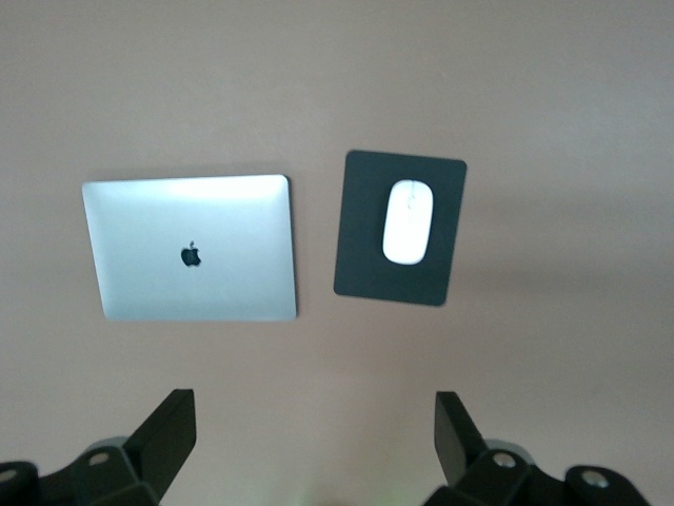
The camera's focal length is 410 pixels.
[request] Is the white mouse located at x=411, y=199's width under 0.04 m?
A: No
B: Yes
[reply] A: No
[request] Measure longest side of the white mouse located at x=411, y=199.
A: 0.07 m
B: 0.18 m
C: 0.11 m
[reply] C: 0.11 m
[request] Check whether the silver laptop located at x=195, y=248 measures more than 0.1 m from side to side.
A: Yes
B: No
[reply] A: Yes
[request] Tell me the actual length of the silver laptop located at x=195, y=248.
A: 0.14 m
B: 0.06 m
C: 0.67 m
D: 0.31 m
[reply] D: 0.31 m
